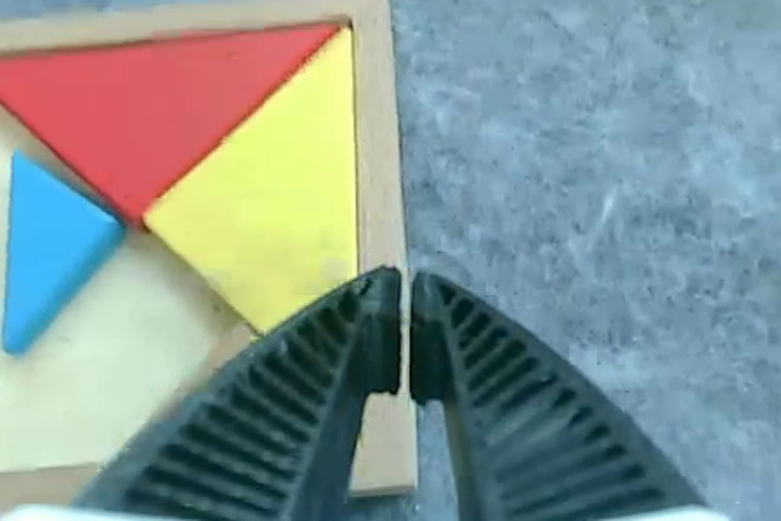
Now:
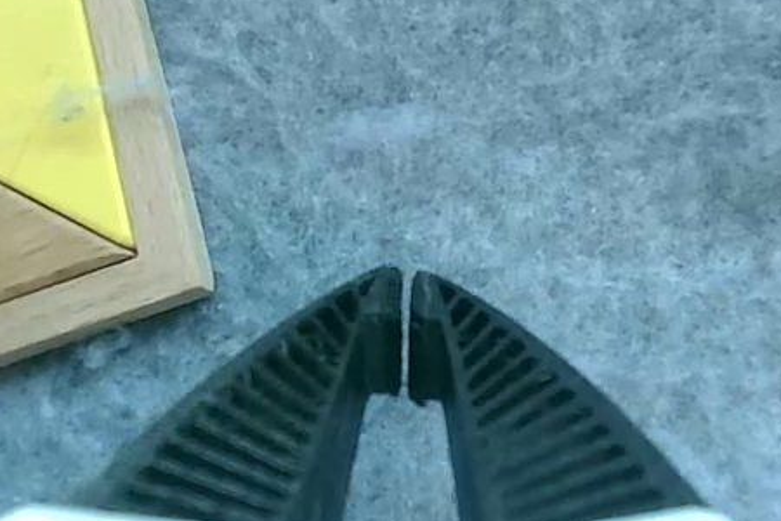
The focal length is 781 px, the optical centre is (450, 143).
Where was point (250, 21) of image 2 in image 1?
[497, 230]
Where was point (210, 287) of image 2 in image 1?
[418, 485]
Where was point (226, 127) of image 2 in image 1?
hidden
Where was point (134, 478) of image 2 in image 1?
on the gripper
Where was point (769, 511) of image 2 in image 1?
out of view
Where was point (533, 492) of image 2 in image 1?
on the gripper
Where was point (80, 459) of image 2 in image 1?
out of view
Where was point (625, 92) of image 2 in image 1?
out of view
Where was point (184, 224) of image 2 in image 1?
[409, 416]
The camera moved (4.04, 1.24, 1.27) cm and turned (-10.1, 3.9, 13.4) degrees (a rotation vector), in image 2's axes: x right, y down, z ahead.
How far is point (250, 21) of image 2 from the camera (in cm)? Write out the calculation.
Same point in image 1: (497, 230)
Lens distortion: small
Without the rotation = (497, 230) rotated by (10.1, -3.9, -13.4) degrees = (447, 86)
Disparity in x = 447 − 250 = 197 px
Pixels from centre = 447 − 450 = -3 px
Depth = (focal length × move right − pixels from centre × move ahead) ÷ disparity = (781 × 4.04 − (-3) × 1.27) ÷ 197 = (3155.24 − (-3.81)) ÷ 197 = 3159.05 ÷ 197 = 16.0 cm
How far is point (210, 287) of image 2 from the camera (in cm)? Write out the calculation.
Same point in image 1: (418, 485)
Lens distortion: small
Without the rotation = (418, 485) rotated by (10.1, -3.9, -13.4) degrees = (429, 337)
Disparity in x = 429 − 210 = 219 px
Pixels from centre = 429 − 450 = -21 px
Depth = (focal length × move right − pixels from centre × move ahead) ÷ disparity = (781 × 4.04 − (-21) × 1.27) ÷ 219 = (3155.24 − (-26.67)) ÷ 219 = 3181.91 ÷ 219 = 14.5 cm
